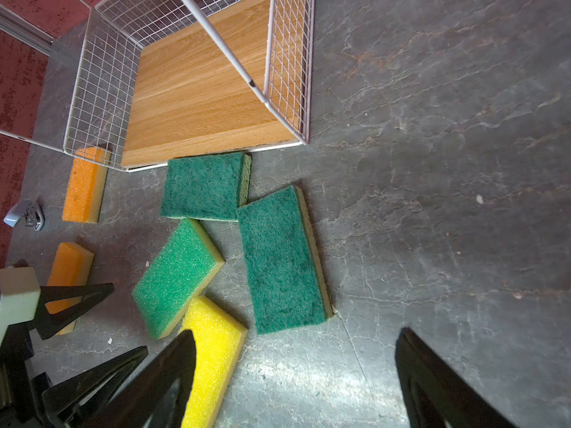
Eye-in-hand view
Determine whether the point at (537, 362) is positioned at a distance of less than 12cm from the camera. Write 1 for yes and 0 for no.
0
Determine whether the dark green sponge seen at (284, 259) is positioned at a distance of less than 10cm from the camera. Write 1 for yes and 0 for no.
0
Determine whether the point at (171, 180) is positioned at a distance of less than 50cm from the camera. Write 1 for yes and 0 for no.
1
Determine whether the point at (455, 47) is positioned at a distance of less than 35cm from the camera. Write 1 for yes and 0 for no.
1
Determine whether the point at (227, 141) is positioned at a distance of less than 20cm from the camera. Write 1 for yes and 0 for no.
0
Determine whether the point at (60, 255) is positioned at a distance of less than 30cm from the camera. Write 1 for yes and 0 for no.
0
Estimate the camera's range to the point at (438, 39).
About 20.2cm
